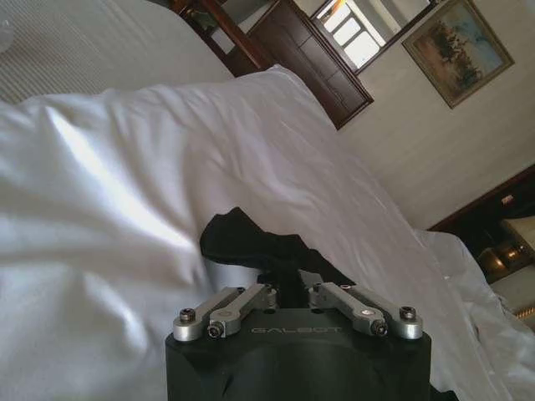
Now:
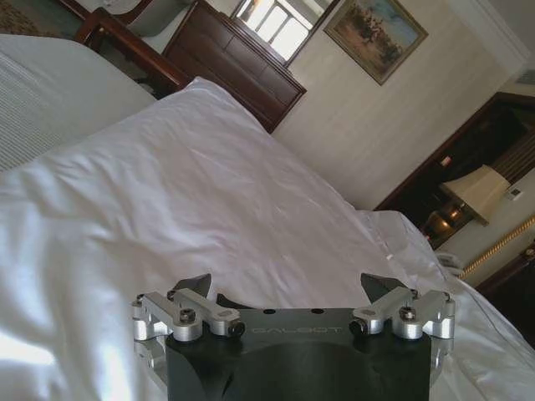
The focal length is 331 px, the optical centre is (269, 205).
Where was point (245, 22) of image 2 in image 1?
[323, 24]
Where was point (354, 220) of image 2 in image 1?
[412, 234]
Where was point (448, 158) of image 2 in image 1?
[511, 196]
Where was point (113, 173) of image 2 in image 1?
[224, 113]
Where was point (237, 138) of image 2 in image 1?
[316, 124]
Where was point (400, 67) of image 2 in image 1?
[476, 92]
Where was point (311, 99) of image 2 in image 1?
[376, 110]
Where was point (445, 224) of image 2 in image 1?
[499, 263]
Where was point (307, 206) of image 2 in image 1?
[375, 204]
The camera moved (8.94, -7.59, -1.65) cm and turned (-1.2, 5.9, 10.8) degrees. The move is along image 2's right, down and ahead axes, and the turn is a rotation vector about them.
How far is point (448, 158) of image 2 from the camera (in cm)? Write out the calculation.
Match in image 1: (511, 196)
Lens distortion: small
Corrected for the turn = (511, 196) rotated by (1.2, -5.9, -10.8) degrees = (457, 151)
Disparity in x = 457 - 448 = 9 px, too small to triangulate
Depth by eye ≈ 346.7 cm
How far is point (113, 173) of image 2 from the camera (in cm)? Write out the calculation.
Match in image 1: (224, 113)
Lens distortion: small
Corrected for the turn = (224, 113) rotated by (1.2, -5.9, -10.8) degrees = (171, 117)
Disparity in x = 171 - 113 = 58 px
Pixels from centre = 171 - 269 = -98 px
Depth = (focal length * move right - pixels from centre * move ahead) / disparity = (331 * 8.94 - (-98) * (-1.65)) / 58 = (2959.14 - 161.7) / 58 = 2797.44 / 58 = 48.2 cm
